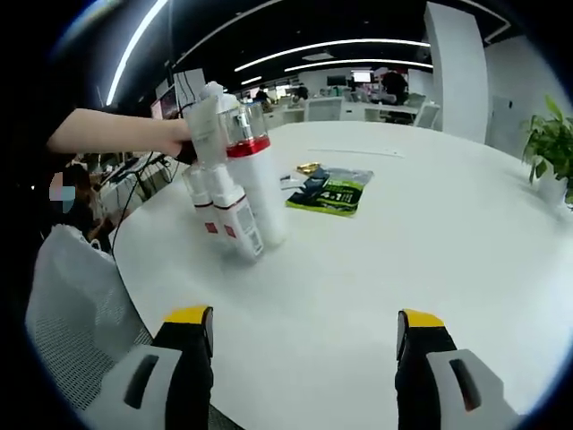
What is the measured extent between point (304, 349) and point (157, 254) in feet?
0.934

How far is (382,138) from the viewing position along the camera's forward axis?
1.920 feet

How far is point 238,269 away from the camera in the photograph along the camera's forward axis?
0.214m

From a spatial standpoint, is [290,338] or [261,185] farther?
[261,185]

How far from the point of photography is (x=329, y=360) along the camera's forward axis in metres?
0.121

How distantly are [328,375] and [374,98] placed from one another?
3.641 metres

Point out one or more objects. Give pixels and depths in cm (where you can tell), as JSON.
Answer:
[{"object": "mesh chair", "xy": [72, 296]}, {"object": "taller white tube", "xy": [202, 124], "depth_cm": 16.8}]

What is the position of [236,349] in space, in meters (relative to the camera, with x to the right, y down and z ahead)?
(-0.055, 0.113, 0.135)

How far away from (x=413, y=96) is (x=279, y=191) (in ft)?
12.763

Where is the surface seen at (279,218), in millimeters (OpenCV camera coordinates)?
(-21, -6, 217)

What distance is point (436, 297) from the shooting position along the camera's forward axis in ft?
0.457

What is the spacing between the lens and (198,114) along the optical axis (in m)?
0.162

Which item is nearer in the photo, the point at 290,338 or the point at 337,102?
the point at 290,338

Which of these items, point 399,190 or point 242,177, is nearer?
point 242,177

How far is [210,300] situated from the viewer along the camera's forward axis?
18.2 cm

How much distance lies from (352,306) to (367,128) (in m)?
0.813

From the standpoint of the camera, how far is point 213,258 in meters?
0.234

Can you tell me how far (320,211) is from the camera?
0.280 meters
